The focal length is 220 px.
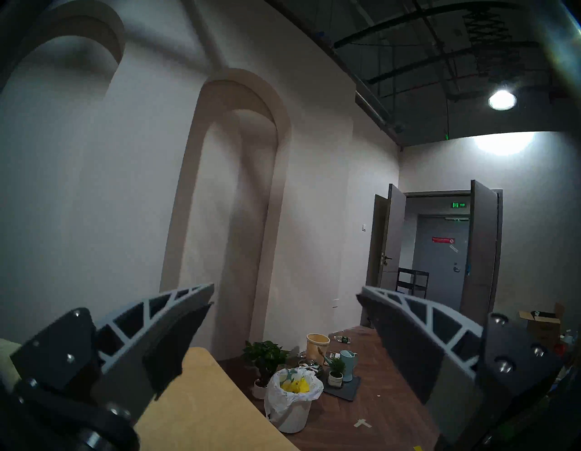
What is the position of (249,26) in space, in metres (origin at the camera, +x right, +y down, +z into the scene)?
(-0.298, -1.580, 1.524)

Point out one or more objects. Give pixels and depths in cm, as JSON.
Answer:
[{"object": "small plant", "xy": [265, 359], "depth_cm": 142.5}]

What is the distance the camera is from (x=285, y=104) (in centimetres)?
179.2

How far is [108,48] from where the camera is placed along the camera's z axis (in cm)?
103.8

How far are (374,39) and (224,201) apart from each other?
4074 mm

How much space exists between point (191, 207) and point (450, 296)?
5496mm

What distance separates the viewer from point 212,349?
1.584m

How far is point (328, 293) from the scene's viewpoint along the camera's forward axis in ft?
7.244

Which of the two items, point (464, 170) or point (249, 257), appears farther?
point (464, 170)

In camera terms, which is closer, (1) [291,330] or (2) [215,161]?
(2) [215,161]

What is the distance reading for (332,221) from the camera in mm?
2233

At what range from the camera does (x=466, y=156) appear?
3197 mm

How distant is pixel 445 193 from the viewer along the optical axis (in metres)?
3.408

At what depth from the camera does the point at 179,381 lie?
0.300 meters

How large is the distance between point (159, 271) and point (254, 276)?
813 mm

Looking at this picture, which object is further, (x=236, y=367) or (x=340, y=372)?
(x=236, y=367)

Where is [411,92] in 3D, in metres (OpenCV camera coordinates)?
(2.683, -2.861, 4.304)

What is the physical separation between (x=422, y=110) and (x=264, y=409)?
5.975m
